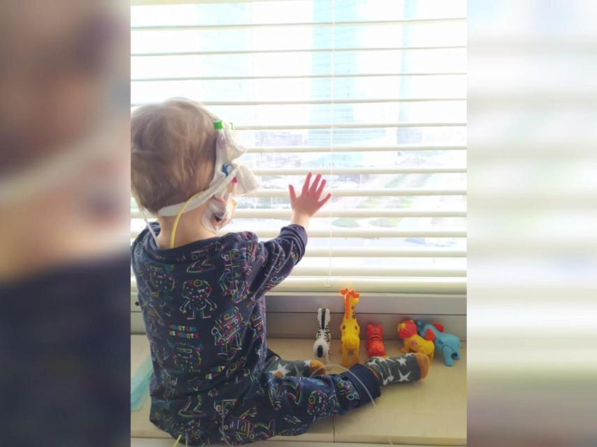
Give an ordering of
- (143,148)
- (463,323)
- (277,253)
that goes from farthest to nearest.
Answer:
(463,323)
(277,253)
(143,148)

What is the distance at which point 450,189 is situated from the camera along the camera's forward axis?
42.5 inches

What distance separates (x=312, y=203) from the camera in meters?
1.09

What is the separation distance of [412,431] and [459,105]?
0.74m

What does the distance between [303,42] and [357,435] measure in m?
0.88

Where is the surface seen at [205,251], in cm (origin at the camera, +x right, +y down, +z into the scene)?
(-18, 6, 86)

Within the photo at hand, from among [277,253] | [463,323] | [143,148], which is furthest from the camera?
[463,323]

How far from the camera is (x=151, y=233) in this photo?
3.14 ft

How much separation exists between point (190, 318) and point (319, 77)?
624mm

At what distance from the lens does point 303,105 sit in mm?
1066

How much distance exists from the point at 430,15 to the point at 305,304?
0.77m

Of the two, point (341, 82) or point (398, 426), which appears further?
point (341, 82)

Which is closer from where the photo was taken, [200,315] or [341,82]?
[200,315]

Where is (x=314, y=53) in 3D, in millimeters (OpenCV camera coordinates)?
(38, -413, 1044)

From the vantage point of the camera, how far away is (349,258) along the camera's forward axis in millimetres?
1151

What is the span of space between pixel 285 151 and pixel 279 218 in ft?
0.56

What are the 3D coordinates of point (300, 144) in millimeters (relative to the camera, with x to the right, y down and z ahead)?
(4, -200, 1095)

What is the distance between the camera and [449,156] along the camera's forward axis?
1.08 m

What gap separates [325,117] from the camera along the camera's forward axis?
107 cm

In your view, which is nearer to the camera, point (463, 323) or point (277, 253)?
point (277, 253)

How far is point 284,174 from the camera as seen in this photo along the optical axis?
3.60 ft

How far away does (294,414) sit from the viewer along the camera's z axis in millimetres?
853

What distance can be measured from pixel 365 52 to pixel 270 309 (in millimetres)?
699
